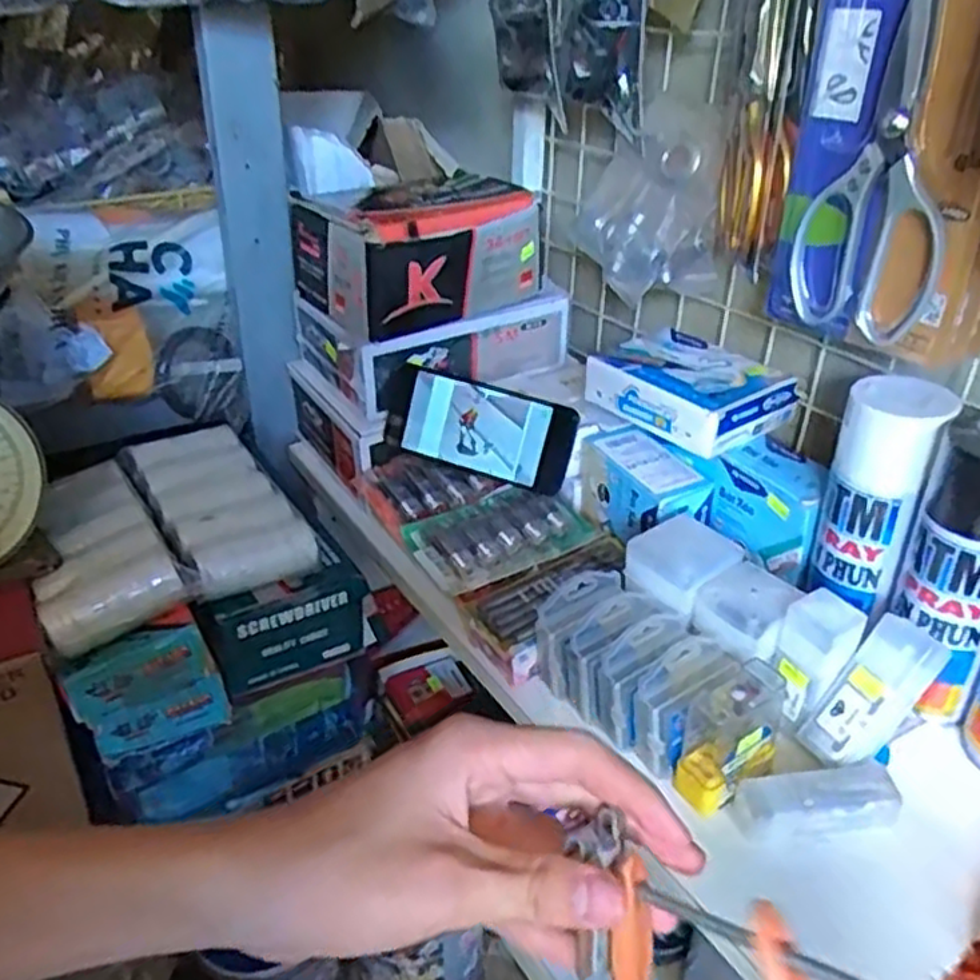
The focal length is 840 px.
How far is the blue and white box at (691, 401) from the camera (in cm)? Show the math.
Endpoints: (592, 356), (774, 429)
True span: about 16.3 cm
Span in pixels = sqrt((774 - 592)^2 + (429 - 356)^2) = 196 px
Distance from the camera = focal length * true span / span in pixels = 840 * 16.3 / 196 = 69.9 cm
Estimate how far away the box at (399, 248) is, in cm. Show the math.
Endpoints: (294, 273), (540, 244)
True span: about 22.2 cm
Span in pixels = sqrt((540 - 294)^2 + (273 - 244)^2) = 248 px
Distance from the camera = focal length * true span / span in pixels = 840 * 22.2 / 248 = 75.2 cm
